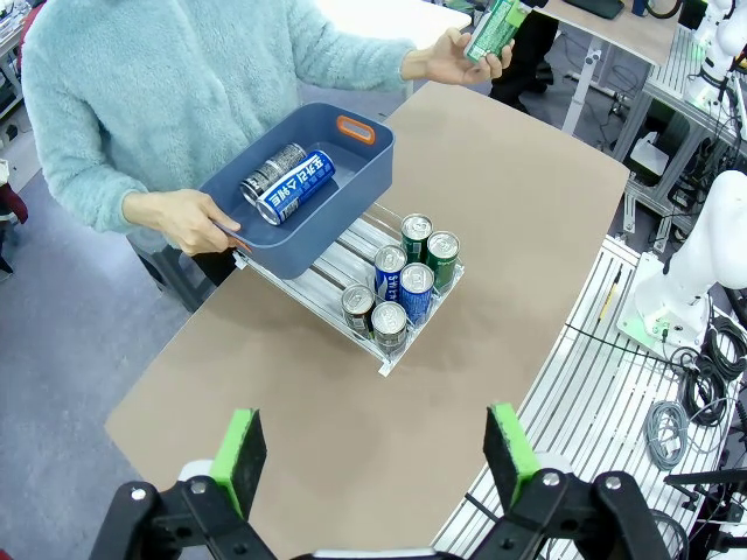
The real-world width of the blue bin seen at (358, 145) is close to 28 centimetres.
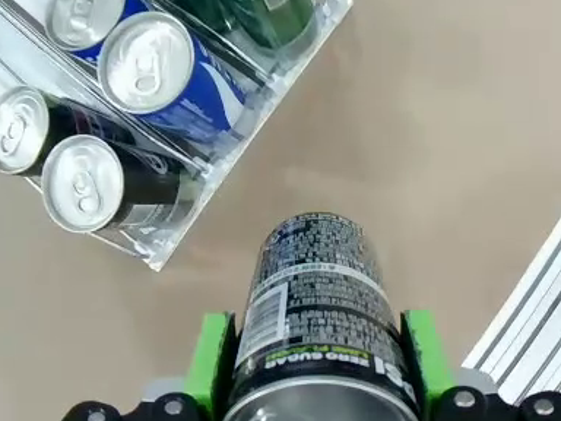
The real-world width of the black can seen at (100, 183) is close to 5 centimetres.
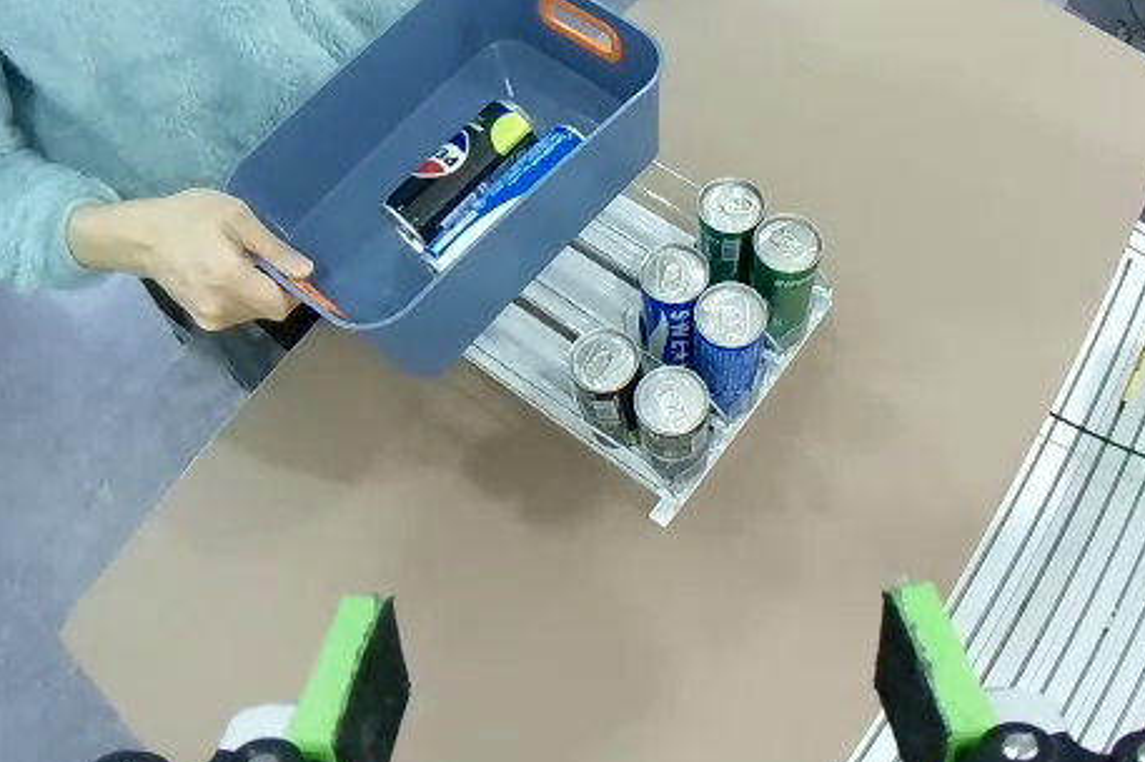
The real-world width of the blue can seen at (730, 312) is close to 5 centimetres.
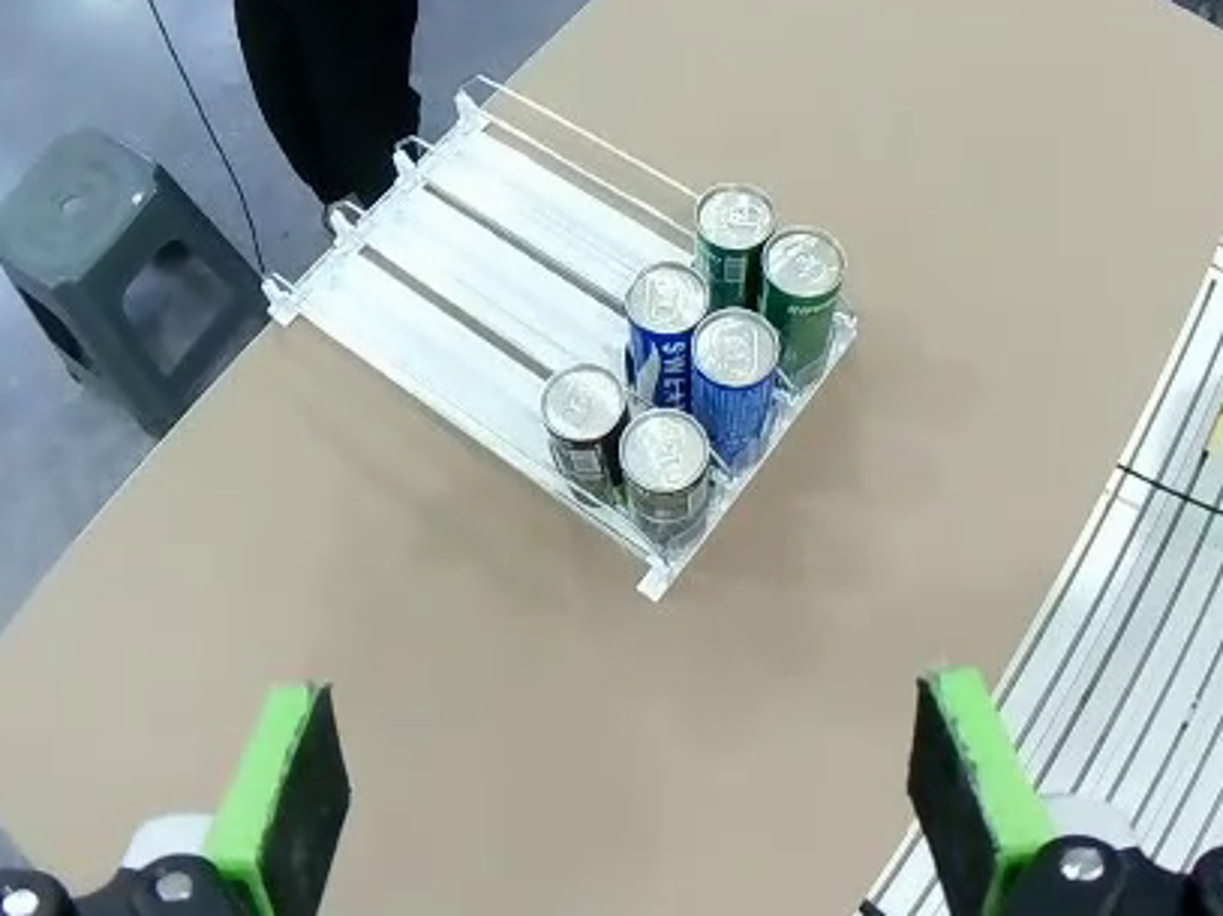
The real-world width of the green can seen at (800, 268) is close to 4 centimetres.
